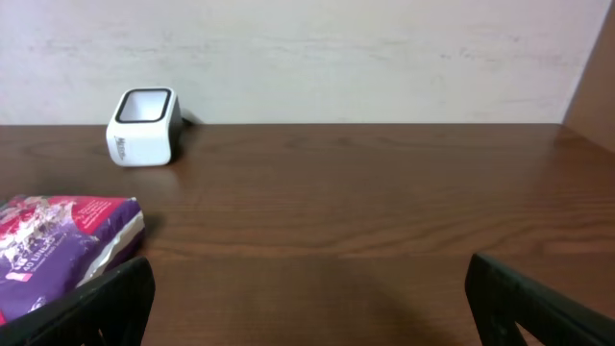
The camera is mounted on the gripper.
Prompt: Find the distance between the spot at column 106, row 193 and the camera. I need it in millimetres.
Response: Around 415 mm.

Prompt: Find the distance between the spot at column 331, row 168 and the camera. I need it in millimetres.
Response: Around 469 mm.

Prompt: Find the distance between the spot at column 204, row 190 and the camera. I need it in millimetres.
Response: Around 419 mm.

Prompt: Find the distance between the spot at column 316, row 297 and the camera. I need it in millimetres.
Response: Around 279 mm.

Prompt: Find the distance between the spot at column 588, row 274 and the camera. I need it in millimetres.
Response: Around 300 mm.

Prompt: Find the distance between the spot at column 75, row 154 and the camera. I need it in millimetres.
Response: Around 508 mm.

